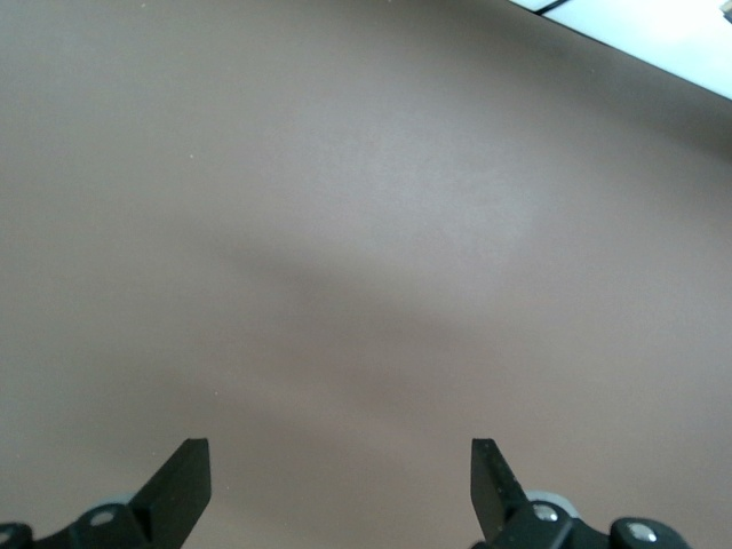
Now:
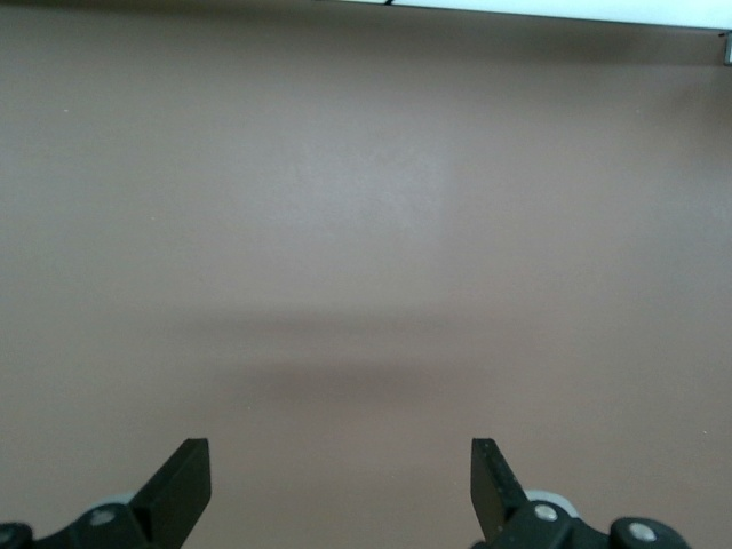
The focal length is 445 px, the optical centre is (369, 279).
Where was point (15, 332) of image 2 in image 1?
[8, 217]
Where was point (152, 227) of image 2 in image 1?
[187, 163]
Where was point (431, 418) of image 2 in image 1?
[401, 481]
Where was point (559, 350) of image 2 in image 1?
[569, 468]
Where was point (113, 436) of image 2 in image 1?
[68, 363]
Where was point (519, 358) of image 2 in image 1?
[522, 459]
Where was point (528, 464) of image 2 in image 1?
out of view
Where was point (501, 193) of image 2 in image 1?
[578, 276]
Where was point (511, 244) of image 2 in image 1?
[566, 335]
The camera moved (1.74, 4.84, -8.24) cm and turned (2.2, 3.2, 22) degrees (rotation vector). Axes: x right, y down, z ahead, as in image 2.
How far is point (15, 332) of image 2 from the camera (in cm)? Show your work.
Match in image 1: (8, 217)
Lens distortion: small
Without the rotation = (8, 217) rotated by (-2.2, -3.2, -22) degrees = (-29, 383)
Parallax in y = 383 - 332 = 51 px
Pixels from centre = 383 - 279 = 104 px
Depth = (focal length * move down - pixels from centre * move ahead) / parallax = (445 * 4.84 - 104 * (-8.24)) / 51 = (2153.8 - (-856.96)) / 51 = 3010.76 / 51 = 59.0 cm
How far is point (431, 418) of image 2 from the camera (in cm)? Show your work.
Match in image 1: (401, 481)
Lens distortion: small
Without the rotation = (401, 481) rotated by (-2.2, -3.2, -22) degrees = (454, 478)
Parallax in y = 478 - 418 = 60 px
Pixels from centre = 478 - 279 = 199 px
Depth = (focal length * move down - pixels from centre * move ahead) / parallax = (445 * 4.84 - 199 * (-8.24)) / 60 = (2153.8 - (-1639.76)) / 60 = 3793.56 / 60 = 63.2 cm
